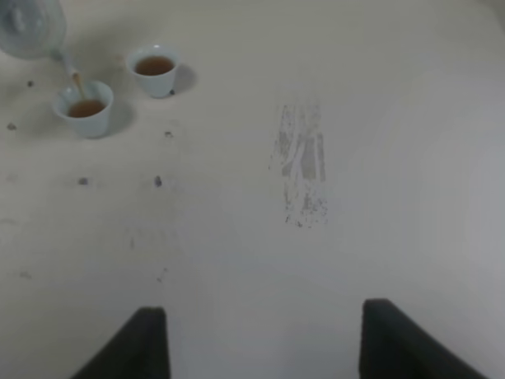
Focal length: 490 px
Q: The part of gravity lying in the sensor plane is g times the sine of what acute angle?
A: 40°
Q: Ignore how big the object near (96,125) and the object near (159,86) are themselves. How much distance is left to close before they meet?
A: 3.4 centimeters
